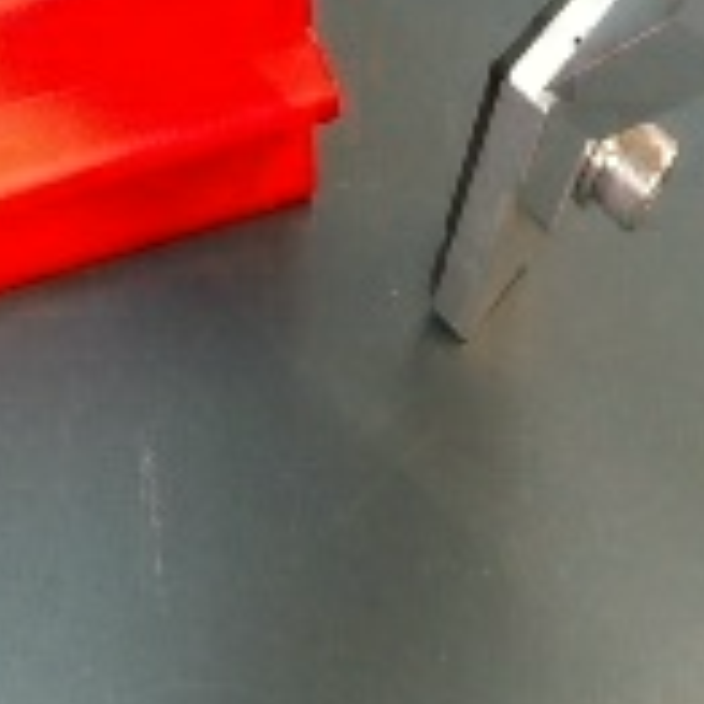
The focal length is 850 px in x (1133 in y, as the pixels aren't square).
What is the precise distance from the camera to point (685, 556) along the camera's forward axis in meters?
0.12

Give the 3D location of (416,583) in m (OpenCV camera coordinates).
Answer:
(0.008, 0.022, 0.114)

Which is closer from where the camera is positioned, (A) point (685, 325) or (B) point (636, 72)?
(B) point (636, 72)

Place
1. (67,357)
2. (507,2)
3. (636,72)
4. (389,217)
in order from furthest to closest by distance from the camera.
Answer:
1. (507,2)
2. (389,217)
3. (67,357)
4. (636,72)

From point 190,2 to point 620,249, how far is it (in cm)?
7.6

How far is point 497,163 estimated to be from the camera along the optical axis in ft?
0.37

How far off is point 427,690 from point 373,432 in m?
0.03

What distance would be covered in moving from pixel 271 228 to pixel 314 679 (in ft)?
0.18

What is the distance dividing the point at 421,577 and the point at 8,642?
0.173ft

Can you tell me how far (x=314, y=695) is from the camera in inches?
4.15

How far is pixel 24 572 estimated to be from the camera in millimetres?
106

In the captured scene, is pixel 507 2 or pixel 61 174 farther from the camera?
pixel 507 2

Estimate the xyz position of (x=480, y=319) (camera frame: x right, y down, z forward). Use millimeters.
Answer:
(19, -4, 132)

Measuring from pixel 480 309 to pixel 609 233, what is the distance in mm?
32

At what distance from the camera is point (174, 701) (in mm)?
102

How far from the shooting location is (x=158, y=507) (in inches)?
4.44

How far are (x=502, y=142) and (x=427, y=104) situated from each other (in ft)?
0.16

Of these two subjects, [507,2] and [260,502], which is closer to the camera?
[260,502]

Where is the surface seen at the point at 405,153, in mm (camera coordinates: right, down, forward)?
(9, -26, 150)

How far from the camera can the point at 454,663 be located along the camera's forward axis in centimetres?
11.0

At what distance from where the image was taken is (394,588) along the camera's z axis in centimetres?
11.3

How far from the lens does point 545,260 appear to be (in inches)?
5.63

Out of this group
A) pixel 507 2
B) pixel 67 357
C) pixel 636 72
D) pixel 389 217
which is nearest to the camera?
pixel 636 72
